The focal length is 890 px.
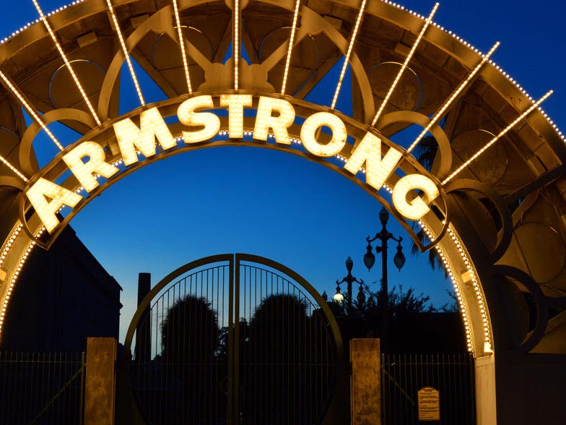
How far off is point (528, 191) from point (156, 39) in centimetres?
874

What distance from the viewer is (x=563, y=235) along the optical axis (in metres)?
19.7

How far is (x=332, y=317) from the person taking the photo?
19.8 m

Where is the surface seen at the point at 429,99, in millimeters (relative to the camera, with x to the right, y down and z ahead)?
(3273, -2536, 20263)

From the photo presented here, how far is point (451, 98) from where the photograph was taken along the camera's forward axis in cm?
1906

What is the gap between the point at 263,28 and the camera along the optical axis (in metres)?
20.5

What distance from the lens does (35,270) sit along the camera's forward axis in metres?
41.2

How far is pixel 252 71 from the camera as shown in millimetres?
19223

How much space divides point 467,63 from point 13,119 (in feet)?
33.0

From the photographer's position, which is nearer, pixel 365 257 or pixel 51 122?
pixel 51 122

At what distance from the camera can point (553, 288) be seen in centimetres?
1942

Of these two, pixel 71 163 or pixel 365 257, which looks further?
pixel 365 257

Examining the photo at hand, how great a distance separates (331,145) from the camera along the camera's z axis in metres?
18.7

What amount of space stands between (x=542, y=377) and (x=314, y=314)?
16.3 feet

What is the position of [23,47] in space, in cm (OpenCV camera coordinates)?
(-552, -352, 1881)

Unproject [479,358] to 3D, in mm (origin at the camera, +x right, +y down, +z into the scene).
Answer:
(4207, 3132, 19378)

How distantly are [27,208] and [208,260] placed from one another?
410 centimetres

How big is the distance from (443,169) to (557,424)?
5650 mm

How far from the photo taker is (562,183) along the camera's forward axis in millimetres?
19372

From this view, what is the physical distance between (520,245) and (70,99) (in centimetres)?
1040
